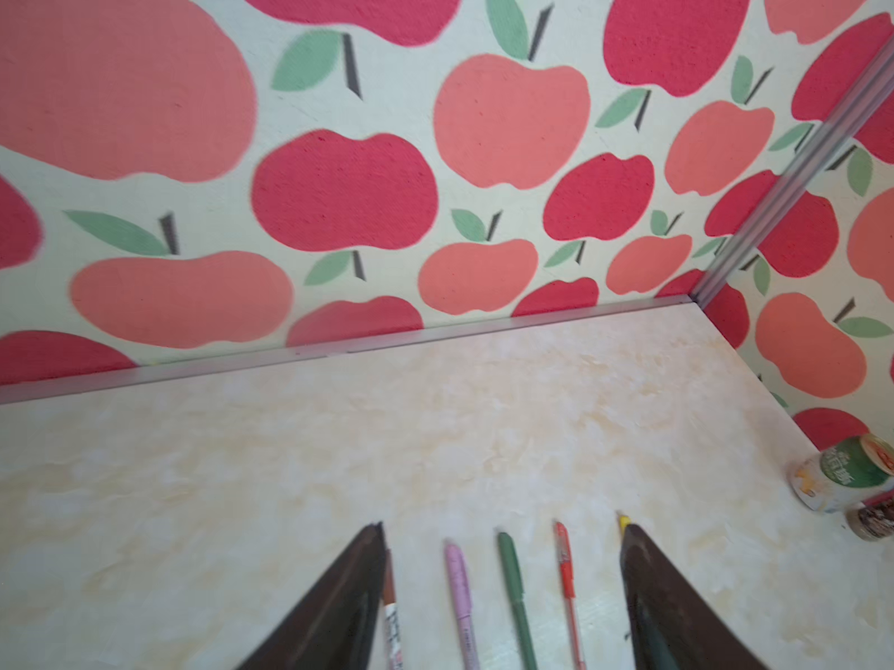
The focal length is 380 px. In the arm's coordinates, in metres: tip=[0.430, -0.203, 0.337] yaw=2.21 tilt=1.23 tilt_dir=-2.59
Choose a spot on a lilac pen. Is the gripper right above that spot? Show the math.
Lilac pen: at (456, 561)
Going straight down, the gripper lands at: (410, 660)
Offset right in the image ≈ 0.033 m
Offset up in the image ≈ 0.069 m
Image right, in the arm's axes = (cos(yaw), sin(yaw)) = (cos(2.21), sin(2.21)) = (-0.597, 0.803)
Image up, in the arm's axes = (-sin(yaw), cos(yaw)) = (-0.803, -0.597)
Move = offset right × image right + offset up × image up = 0.033 × (-0.597, 0.803) + 0.069 × (-0.803, -0.597) = (-0.075, -0.015) m
Goal = tip + move = (0.430, -0.203) + (-0.075, -0.015) = (0.355, -0.218) m
Length of the move = √((-0.075)² + (-0.015)²) = 0.076 m
Lined up (within 0.02 m)? 0.076 ≥ 0.02, so no
